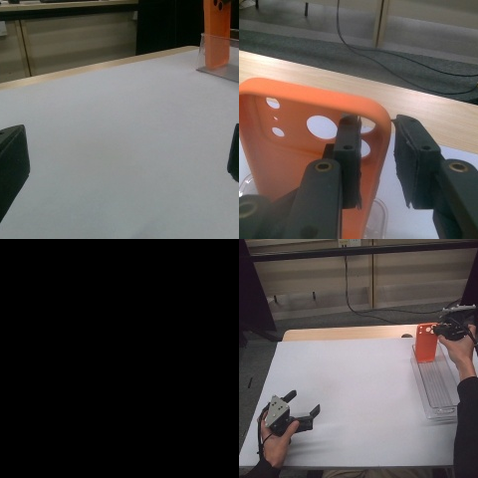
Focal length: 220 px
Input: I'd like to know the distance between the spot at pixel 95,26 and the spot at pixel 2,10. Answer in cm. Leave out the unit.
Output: 64.1
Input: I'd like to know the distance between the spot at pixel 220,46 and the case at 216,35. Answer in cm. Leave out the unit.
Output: 4.8
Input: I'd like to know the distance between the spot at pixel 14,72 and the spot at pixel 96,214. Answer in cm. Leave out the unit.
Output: 142.3
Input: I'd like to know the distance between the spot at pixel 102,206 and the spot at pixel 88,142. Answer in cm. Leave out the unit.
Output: 8.8
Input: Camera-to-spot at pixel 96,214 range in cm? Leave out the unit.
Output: 17.2
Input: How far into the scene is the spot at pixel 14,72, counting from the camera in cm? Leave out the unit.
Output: 136.9
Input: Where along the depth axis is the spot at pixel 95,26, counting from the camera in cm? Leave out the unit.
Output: 158.7
